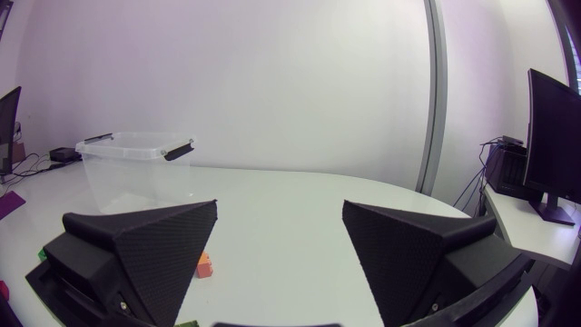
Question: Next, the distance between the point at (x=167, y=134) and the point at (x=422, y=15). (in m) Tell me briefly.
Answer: About 1.178 m apart.

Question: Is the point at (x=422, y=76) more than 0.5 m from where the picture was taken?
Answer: Yep

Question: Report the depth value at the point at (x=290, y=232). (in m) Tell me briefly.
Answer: Maybe 0.406 m.

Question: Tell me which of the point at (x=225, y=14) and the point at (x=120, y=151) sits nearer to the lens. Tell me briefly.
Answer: Going with the point at (x=120, y=151).

